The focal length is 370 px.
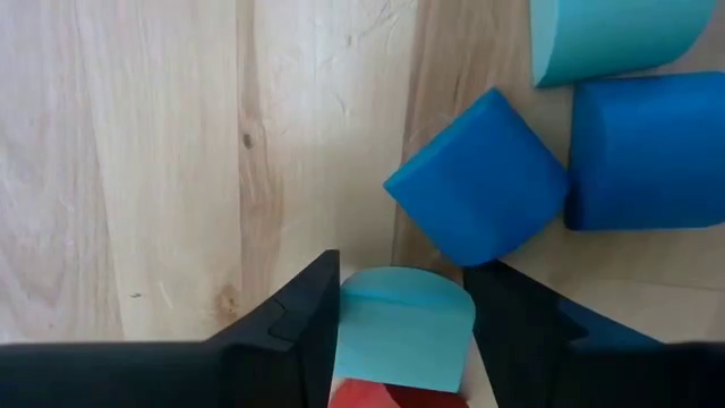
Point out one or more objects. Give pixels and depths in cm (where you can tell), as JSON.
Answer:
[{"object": "red block", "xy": [378, 398]}, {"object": "light blue block", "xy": [402, 329], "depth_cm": 9.5}]

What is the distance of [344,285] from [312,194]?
0.095ft

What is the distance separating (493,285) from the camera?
3.27 inches

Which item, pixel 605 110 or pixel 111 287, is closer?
pixel 605 110

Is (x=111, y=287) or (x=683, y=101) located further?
(x=111, y=287)

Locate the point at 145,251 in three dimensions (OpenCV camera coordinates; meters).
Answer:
(-0.072, 0.014, 0.119)

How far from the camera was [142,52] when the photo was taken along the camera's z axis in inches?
4.00

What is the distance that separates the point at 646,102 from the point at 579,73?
0.01 m

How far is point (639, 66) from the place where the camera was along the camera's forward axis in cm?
8.0

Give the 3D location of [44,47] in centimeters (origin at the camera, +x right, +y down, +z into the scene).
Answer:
(-9.1, -4.6, 10.4)

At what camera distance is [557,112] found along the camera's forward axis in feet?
0.31

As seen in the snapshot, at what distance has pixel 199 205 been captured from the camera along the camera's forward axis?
113 millimetres

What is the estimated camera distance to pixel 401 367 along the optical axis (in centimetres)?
9.9

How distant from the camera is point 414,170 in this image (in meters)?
0.08

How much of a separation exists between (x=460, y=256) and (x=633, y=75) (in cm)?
6.1

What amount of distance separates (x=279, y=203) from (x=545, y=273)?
0.269 ft

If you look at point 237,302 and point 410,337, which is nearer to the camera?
point 410,337

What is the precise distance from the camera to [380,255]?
112 mm
